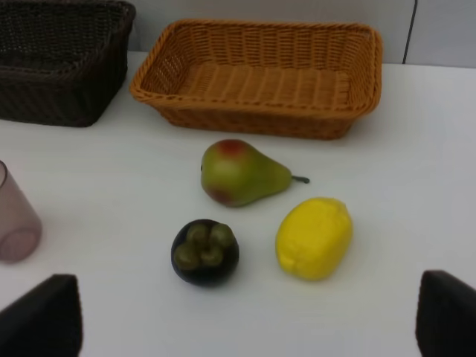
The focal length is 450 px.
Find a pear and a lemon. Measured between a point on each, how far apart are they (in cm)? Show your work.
Pear: at (239, 175), depth ≈ 45.2 cm
Lemon: at (314, 234), depth ≈ 39.8 cm
Difference across the image ≈ 8.6 cm
Depth difference = 45.2 − 39.8 = 5.4 cm
Straight-line distance = √(difference across the image² + depth difference²) = √(8.6² + 5.4²) = 10.2 cm
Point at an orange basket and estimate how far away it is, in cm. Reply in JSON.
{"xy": [273, 78], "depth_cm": 63.8}
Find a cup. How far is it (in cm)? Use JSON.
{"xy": [20, 224], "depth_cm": 44.5}
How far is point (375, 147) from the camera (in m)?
0.533
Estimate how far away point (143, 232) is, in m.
0.474
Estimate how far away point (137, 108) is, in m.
0.632
